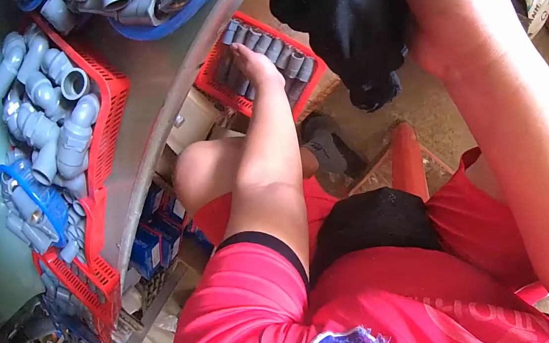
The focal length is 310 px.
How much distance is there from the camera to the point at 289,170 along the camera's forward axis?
433mm

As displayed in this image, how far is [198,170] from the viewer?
50.5 cm

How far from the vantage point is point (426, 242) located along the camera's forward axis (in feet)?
1.15

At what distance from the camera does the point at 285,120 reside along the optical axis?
0.51 metres

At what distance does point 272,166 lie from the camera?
1.389 feet

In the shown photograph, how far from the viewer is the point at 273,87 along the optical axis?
21.79 inches

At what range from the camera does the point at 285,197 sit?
0.37 metres

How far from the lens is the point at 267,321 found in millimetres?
200

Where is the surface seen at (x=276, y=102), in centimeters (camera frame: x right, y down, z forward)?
(0.0, -12.0, 53.1)

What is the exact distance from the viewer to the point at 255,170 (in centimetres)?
41.5

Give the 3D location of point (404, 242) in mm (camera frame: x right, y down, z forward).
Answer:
(163, 92, 358)
